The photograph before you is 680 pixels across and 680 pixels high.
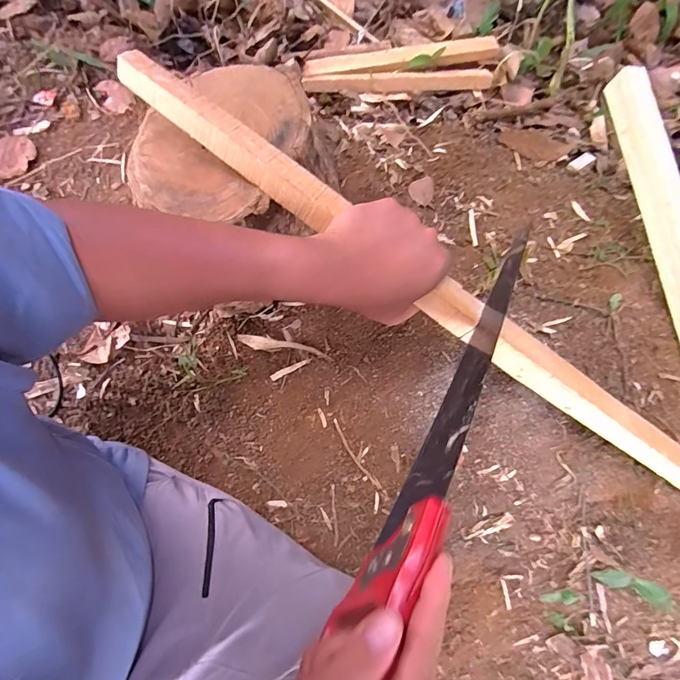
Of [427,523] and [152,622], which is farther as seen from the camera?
[152,622]

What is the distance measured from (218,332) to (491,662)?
0.55m

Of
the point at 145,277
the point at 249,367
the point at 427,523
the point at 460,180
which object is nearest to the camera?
the point at 427,523

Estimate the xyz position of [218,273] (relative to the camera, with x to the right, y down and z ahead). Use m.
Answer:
(-0.102, -0.053, 0.343)

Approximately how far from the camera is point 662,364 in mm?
484

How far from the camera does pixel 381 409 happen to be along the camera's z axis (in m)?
0.49

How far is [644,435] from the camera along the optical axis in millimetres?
439

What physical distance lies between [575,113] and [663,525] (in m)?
0.66

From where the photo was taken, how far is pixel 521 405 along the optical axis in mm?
472

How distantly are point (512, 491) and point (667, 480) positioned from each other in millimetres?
154

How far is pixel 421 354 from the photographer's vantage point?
0.50 meters

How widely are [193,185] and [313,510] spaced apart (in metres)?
0.38

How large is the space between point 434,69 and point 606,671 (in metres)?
0.95

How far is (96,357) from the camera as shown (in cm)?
57.0

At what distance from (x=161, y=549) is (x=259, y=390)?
209mm

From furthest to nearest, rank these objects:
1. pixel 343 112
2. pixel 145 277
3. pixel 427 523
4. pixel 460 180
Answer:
1. pixel 343 112
2. pixel 460 180
3. pixel 145 277
4. pixel 427 523

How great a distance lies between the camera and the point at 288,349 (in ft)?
1.70

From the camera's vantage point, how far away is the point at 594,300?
20.30 inches

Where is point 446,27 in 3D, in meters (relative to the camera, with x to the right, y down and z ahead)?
(0.200, -0.592, 0.862)

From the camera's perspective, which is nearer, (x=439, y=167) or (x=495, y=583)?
(x=495, y=583)

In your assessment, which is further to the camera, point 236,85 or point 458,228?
point 458,228

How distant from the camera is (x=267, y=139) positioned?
16.51 inches

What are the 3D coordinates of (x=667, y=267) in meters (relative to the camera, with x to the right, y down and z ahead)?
(0.366, -0.078, 0.491)
